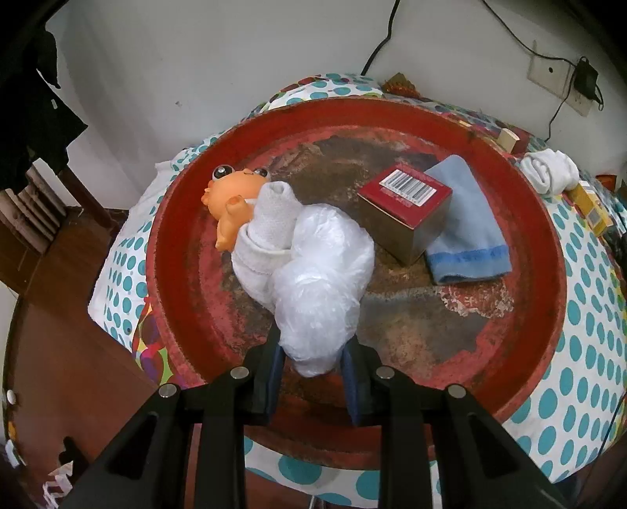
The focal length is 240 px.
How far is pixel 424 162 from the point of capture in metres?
0.219

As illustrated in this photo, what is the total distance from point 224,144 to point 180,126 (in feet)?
1.567

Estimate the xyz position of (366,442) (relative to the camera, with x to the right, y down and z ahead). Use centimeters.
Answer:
(2.6, 8.4, 9.0)

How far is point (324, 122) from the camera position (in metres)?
0.254

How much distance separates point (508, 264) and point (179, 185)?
10.29 inches

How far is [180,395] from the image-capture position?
0.207 ft

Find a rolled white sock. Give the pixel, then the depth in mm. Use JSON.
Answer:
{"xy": [267, 235], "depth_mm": 117}

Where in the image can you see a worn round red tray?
(541, 251)

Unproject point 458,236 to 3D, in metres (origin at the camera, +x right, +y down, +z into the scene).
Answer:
(0.103, -0.021, 0.147)

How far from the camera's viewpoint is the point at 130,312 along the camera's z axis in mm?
296

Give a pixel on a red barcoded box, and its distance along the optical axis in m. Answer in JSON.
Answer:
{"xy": [408, 212], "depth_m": 0.126}

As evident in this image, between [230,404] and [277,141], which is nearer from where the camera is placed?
[230,404]

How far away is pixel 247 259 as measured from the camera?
121 millimetres

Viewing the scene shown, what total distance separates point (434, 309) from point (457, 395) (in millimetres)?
93

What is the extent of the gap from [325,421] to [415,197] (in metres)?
0.138

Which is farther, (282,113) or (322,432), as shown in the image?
(282,113)

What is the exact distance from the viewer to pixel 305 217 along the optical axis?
117 millimetres

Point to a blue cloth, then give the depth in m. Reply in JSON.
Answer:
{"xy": [466, 227], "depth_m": 0.142}

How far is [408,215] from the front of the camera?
0.410 ft

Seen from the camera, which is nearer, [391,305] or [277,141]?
[391,305]

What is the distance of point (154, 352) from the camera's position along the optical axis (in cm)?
14.3

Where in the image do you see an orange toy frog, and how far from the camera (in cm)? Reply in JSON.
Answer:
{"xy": [231, 200], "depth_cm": 12.8}

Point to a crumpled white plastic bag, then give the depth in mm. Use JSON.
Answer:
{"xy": [321, 286], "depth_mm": 104}
